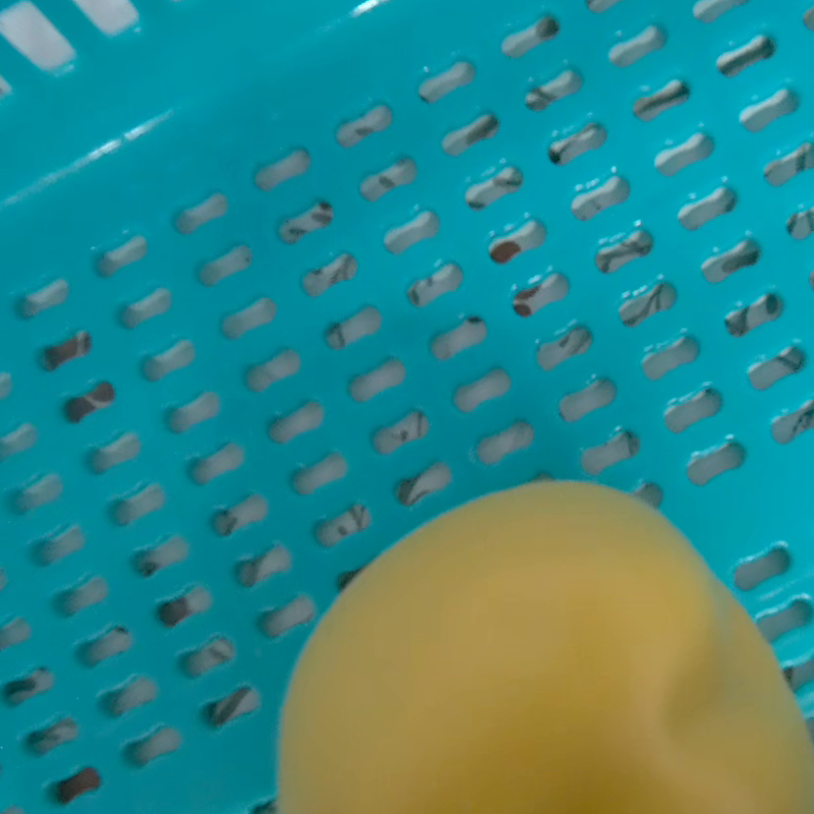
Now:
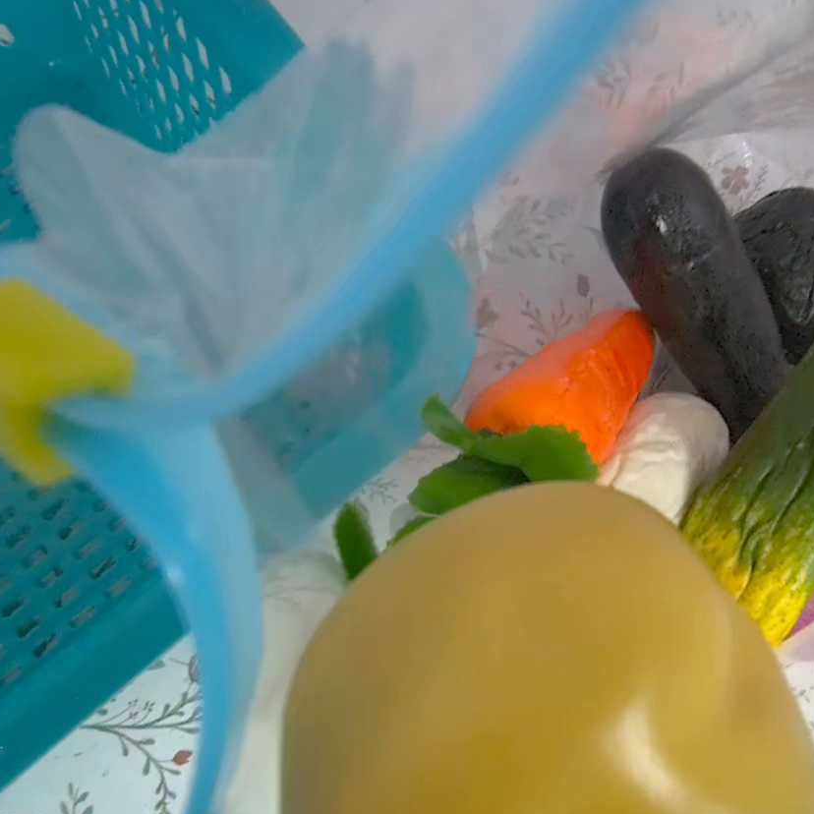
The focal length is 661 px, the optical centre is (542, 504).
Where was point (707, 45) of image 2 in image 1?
out of view
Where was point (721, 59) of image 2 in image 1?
out of view
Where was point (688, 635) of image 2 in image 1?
moved
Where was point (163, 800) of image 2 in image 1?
out of view
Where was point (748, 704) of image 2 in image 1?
moved
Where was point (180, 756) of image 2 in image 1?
out of view
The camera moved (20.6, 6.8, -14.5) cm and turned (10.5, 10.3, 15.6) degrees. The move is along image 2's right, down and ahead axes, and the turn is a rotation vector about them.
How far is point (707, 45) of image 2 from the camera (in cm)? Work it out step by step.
In image 1: out of view, so can't triangulate
Estimated depth ≈ 32.2 cm
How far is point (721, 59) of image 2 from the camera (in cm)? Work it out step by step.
In image 1: out of view, so can't triangulate
Estimated depth ≈ 32.2 cm
